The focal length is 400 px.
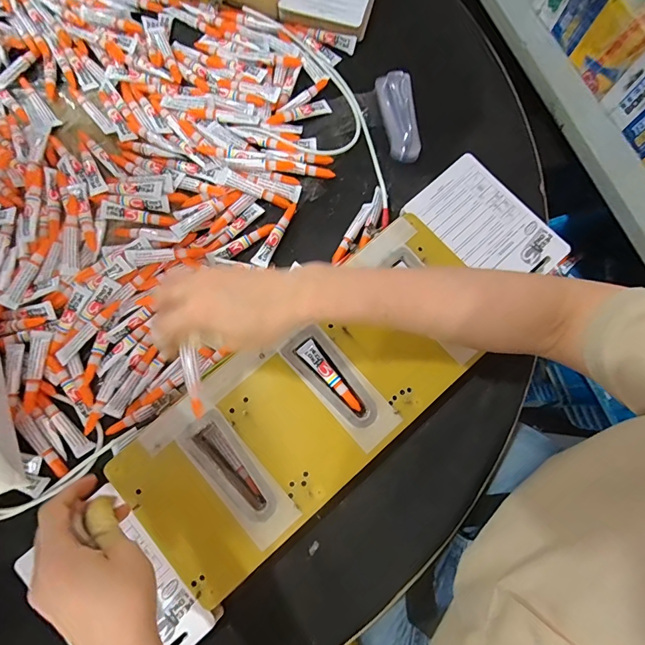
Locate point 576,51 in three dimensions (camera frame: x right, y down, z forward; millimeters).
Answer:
(343, -365, 538)

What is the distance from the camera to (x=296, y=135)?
1.641 ft

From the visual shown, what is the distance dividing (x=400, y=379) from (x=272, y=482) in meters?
0.16

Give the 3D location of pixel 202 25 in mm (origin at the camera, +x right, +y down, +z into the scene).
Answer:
(-164, -405, 544)

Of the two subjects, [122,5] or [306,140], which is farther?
[122,5]

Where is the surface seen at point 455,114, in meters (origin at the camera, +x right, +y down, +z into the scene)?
(0.189, -0.294, 0.565)

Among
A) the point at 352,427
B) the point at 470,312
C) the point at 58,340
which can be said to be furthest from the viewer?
the point at 58,340

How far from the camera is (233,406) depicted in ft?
1.30

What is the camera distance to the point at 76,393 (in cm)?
42.2

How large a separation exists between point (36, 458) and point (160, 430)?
143mm

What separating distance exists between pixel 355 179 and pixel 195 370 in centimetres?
30.8

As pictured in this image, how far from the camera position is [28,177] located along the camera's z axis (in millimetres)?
464

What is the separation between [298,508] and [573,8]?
0.70 m

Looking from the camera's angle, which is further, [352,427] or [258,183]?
[258,183]

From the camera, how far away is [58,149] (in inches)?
19.03

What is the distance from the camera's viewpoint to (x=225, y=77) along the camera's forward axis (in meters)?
0.52

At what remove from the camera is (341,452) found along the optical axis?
1.280ft

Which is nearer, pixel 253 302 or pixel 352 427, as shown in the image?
pixel 253 302

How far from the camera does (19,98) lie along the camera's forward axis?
1.679 ft

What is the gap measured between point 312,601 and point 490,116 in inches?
24.67

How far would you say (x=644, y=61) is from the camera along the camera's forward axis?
472 millimetres

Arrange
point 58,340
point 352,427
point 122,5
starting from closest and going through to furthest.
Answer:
point 352,427
point 58,340
point 122,5

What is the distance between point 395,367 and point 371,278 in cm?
14.0
